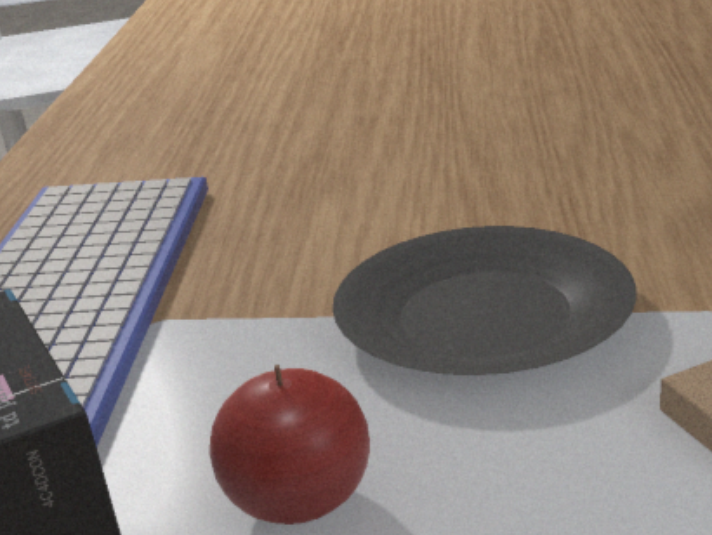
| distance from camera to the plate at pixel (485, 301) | 69 centimetres |
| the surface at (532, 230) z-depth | 74 centimetres |
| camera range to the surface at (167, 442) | 60 centimetres |
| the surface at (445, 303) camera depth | 69 centimetres |
